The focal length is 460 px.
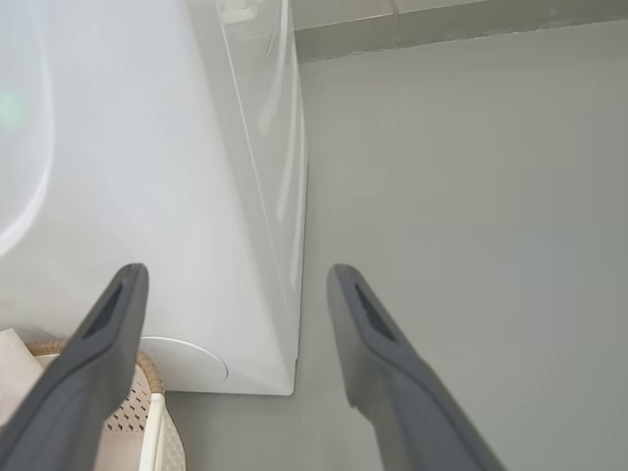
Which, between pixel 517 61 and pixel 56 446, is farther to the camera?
pixel 517 61

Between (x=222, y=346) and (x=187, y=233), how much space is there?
133 millimetres

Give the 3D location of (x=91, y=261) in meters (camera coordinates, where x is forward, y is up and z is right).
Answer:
(0.288, -0.019, -0.149)

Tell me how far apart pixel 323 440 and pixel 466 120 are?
20.28 inches

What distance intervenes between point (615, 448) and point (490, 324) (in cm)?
13.0

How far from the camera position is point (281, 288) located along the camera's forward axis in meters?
0.34

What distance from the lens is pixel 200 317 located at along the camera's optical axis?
32.9 centimetres

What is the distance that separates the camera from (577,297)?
50.1 cm

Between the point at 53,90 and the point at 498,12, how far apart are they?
0.87 metres

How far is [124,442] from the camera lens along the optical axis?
1.296 feet

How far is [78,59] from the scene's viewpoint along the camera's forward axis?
0.18 m

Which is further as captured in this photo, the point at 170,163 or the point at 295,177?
the point at 295,177

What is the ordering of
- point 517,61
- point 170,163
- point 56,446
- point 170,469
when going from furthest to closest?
point 517,61 → point 170,469 → point 170,163 → point 56,446

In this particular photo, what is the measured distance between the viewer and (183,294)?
1.019ft

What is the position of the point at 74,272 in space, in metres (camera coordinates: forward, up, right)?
(0.298, -0.028, -0.168)

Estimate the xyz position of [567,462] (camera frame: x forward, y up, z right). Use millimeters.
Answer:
(398, -173, 190)

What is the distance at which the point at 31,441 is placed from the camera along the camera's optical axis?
57mm

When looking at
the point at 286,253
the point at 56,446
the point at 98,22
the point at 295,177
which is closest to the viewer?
the point at 56,446

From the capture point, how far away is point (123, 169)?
228mm

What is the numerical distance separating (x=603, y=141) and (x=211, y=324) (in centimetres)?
58.2

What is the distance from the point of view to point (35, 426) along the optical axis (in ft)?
0.19

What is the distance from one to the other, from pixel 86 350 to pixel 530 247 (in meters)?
0.55

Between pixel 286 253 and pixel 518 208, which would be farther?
pixel 518 208
